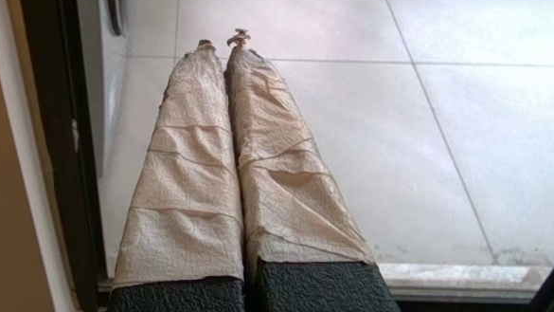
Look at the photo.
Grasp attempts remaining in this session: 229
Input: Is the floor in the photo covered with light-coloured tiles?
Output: Yes, it is.
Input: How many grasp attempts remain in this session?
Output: There are 229 grasp attempts remaining in this session.
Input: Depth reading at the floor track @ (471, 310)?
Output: about 1.05 m
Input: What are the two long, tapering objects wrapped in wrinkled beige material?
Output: They are the fingers of a gripper.
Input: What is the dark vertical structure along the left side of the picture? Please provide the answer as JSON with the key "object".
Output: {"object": "door frame"}
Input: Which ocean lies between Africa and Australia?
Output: The Indian Ocean lies between Africa and Australia.
